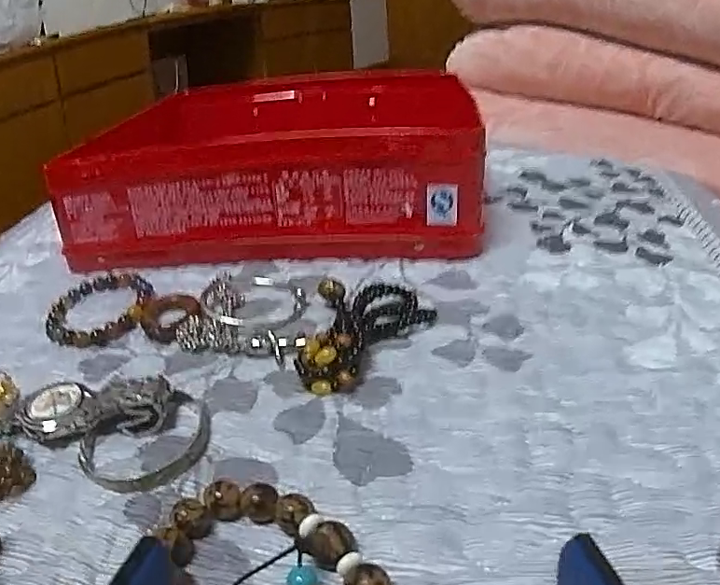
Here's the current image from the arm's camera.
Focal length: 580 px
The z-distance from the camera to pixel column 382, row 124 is 48 cm.
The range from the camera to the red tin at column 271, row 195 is 29 cm.
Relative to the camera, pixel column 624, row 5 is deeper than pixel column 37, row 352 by 54 cm.
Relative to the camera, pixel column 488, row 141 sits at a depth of 80 cm.
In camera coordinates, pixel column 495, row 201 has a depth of 37 cm.
